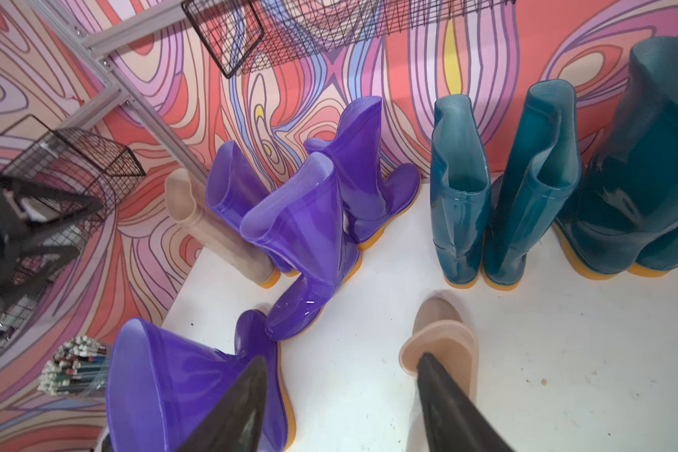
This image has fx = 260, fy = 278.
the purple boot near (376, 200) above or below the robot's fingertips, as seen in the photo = above
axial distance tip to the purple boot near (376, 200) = 15.8 inches
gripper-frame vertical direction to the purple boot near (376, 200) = down
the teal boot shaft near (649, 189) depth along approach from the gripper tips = 8.1 inches
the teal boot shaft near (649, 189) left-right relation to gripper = right
